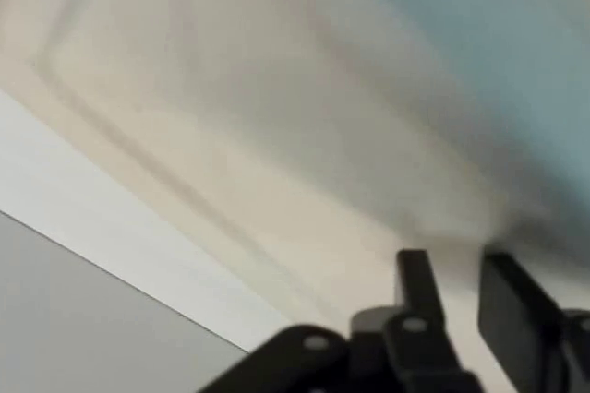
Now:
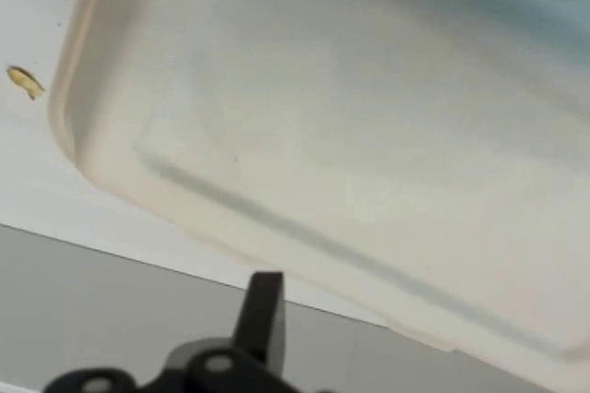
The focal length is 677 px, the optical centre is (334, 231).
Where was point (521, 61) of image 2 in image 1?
moved
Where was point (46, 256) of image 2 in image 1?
out of view
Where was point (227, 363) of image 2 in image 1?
on the gripper
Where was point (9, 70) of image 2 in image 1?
out of view
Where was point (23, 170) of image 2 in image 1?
out of view
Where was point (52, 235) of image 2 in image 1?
out of view
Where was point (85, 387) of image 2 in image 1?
on the gripper
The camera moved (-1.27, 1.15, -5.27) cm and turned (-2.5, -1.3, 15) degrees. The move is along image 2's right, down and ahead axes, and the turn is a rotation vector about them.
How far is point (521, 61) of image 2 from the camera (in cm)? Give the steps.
Same point in image 1: it moved, so can't triangulate
Depth by eye ≈ 18.0 cm
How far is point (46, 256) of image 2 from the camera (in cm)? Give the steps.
Same point in image 1: out of view, so can't triangulate
Depth by eye ≈ 43.6 cm
